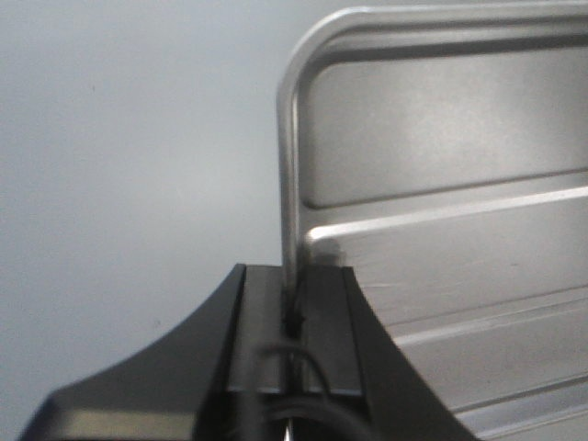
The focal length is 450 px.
<question>What's the depth to the silver tray at (x=442, y=184)?</question>
<answer>14.6 centimetres</answer>
<question>which one closer to camera, the spot at pixel (x=296, y=399) or the spot at pixel (x=396, y=227)?</question>
<answer>the spot at pixel (x=296, y=399)</answer>
<question>Report the depth value at the spot at pixel (x=565, y=18).</question>
<answer>13.1 centimetres</answer>
<question>What's the distance from my viewpoint to the spot at pixel (x=280, y=368)?</question>
<answer>8.7 centimetres</answer>
<question>I'm wondering how far the spot at pixel (x=280, y=368) is from the silver tray at (x=442, y=184).</question>
<answer>8.6 centimetres</answer>
<question>So how far away from us is the spot at pixel (x=553, y=106) in this picture?</question>
<answer>14.6 centimetres</answer>
